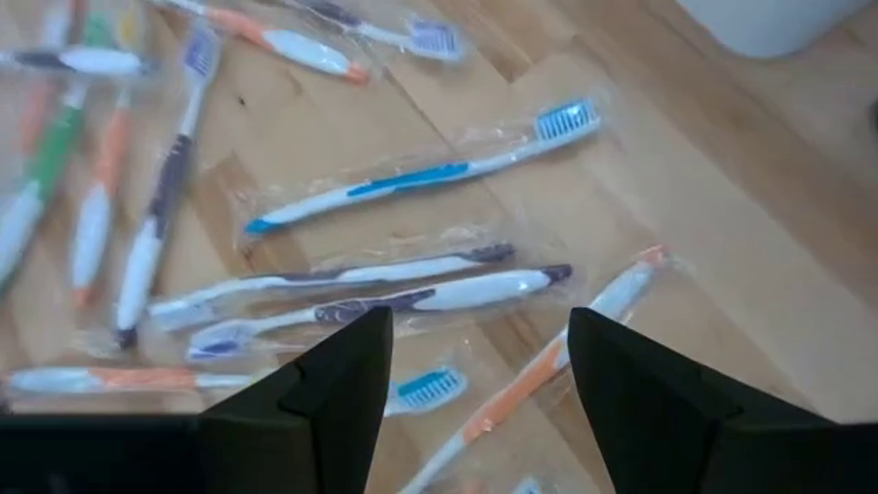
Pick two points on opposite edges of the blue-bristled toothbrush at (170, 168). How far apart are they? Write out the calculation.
Actual size: about 18.5 cm
Endpoints: (122, 346), (210, 27)
Size in the image = sqrt((210 - 122)^2 + (346 - 27)^2) = 331 px
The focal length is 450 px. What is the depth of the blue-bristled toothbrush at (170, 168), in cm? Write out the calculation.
Depth = focal length * actual size / size in the image = 450 * 18.5 / 331 = 25.2 cm
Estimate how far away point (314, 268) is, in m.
0.224
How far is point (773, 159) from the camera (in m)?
0.199
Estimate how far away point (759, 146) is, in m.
0.201
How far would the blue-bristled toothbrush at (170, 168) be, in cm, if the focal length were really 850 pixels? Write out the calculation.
Depth = focal length * actual size / size in the image = 850 * 18.5 / 331 = 47.5 cm
